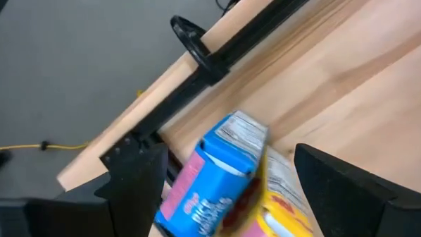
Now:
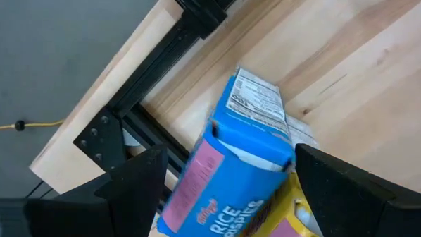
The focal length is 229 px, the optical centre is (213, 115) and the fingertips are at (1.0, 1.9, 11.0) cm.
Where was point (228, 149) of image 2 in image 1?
[208, 157]
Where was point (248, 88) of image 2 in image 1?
[238, 124]
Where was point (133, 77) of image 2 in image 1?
[155, 111]
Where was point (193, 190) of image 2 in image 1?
[184, 186]
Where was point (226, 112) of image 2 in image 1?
[213, 135]
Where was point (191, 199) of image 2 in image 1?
[181, 193]
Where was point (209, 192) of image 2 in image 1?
[194, 188]
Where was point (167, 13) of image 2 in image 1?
[187, 65]
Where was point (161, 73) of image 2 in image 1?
[176, 109]
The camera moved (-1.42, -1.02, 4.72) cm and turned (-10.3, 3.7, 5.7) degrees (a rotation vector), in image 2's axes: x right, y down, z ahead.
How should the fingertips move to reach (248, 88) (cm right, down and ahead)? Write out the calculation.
Match in image 1: (238, 124)
Lens distortion: small
Without the rotation = (238, 124) rotated by (10.3, -3.7, -5.7) degrees = (222, 81)
Shift in x = 222 - 248 = -26 px
Pixels from centre = 222 - 213 = 9 px
Depth = (focal length × move right - pixels from centre × move ahead) / shift = (229 × (-1.42) - 9 × 4.72) / (-26) = (-325.18 - 42.48) / (-26) = -367.66 / (-26) = 14.1 cm
Right of the camera = (x - centre x) × depth / focal length = (248 - 213) × 14.1 / 229 = 2.2 cm
Down from the camera = (y - centre y) × depth / focal length = (88 - 115) × 14.1 / 229 = -1.7 cm
From the fingertips = (right, down, depth) - fingertips = (2.2, -1.7, 14.1) - (1.0, 1.9, 11.0) = (1.2, -3.6, 3.1) cm
Would the fingertips close on that exact spot? no
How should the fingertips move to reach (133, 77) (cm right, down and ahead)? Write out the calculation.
Match in image 1: (155, 111)
Lens distortion: small
Without the rotation = (155, 111) rotated by (10.3, -3.7, -5.7) degrees = (136, 76)
Shift in x = 136 - 133 = 3 px, too small to triangulate
Estimated depth ≈ 19.4 cm
Right of the camera = (x - centre x) × depth / focal length = (133 - 213) × 19.4 / 229 = -6.8 cm
Down from the camera = (y - centre y) × depth / focal length = (77 - 115) × 19.4 / 229 = -3.2 cm
From the fingertips = (right, down, depth) - fingertips = (-6.8, -3.2, 19.4) - (1.0, 1.9, 11.0) = (-7.8, -5.1, 8.4) cm
Would the fingertips close on that exact spot? no
